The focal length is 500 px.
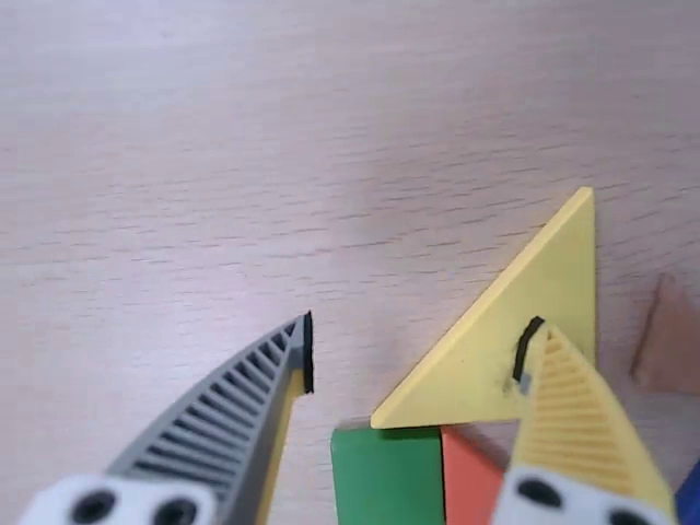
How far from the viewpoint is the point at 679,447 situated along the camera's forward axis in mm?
150

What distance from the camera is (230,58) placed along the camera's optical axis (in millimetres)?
130

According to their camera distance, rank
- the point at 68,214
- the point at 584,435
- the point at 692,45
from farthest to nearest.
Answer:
the point at 68,214 → the point at 692,45 → the point at 584,435

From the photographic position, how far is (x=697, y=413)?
146 mm

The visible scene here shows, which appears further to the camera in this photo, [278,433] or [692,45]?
[692,45]

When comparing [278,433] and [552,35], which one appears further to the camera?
[552,35]

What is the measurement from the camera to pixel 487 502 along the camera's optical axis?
0.154 meters

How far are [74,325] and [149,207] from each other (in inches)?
1.83

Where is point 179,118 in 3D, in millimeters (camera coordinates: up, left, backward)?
(37, 43, -135)

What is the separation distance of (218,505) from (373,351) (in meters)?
0.084

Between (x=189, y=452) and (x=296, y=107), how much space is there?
89 millimetres

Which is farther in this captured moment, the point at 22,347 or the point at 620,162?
the point at 22,347

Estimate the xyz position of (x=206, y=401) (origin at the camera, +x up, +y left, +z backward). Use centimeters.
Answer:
(-2.8, 2.5, -9.5)

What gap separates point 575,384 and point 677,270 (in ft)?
0.196

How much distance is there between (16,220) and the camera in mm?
146

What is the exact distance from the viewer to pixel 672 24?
121mm

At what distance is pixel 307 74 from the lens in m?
0.131

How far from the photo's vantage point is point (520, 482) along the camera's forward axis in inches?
3.00

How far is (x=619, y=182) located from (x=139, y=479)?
12.9 cm

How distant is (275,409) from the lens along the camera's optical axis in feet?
0.316

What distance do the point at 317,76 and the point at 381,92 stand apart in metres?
0.017

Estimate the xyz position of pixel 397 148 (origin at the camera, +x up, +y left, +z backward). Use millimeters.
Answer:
(29, -16, -134)

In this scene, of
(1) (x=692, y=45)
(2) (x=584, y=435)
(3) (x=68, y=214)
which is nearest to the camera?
(2) (x=584, y=435)
